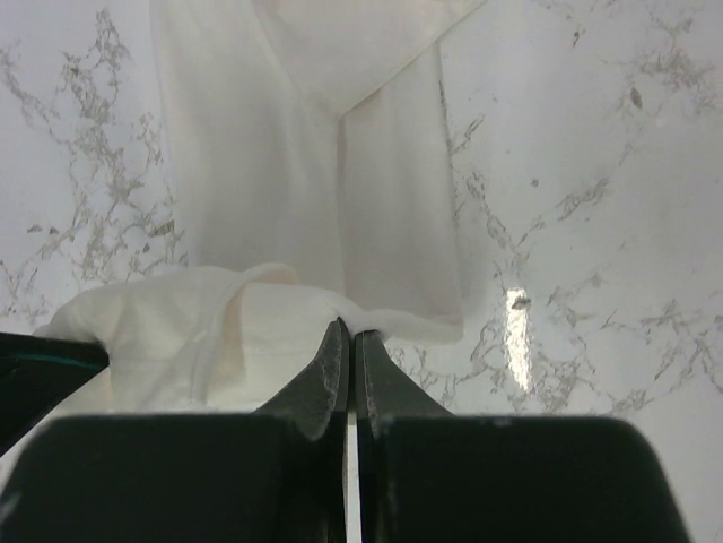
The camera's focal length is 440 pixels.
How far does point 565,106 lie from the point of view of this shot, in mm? 291
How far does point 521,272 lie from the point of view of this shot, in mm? 302
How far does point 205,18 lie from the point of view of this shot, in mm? 339
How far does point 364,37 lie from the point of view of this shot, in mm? 315
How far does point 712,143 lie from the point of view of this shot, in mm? 274
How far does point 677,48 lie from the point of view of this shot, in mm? 275
